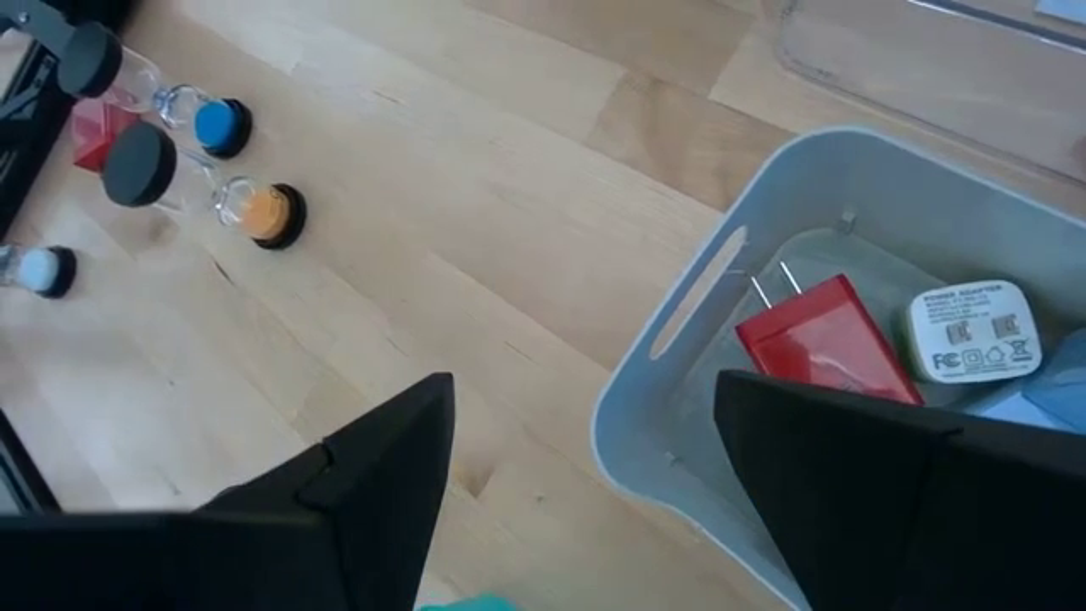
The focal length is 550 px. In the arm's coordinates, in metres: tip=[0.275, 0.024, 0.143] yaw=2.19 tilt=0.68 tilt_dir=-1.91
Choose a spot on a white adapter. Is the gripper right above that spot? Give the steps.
White adapter: pixel (971, 328)
Spot straight below the gripper: (709, 401)
Error right in the image ≈ 0.091 m
Error up in the image ≈ 0.023 m
Image right, in the arm's axes = (cos(yaw), sin(yaw)) = (cos(2.19), sin(2.19)) = (-0.580, 0.814)
Image up, in the arm's axes = (-sin(yaw), cos(yaw)) = (-0.814, -0.580)
Move = error right × image right + error up × image up = 0.091 × (-0.580, 0.814) + 0.023 × (-0.814, -0.580) = (-0.072, 0.061) m
New position = tip + move = (0.275, 0.024) + (-0.072, 0.061) = (0.203, 0.085) m
Length of the move = √((-0.072)² + 0.061²) = 0.094 m
Lined up (within 0.02 m)? 0.094 ≥ 0.02, so no
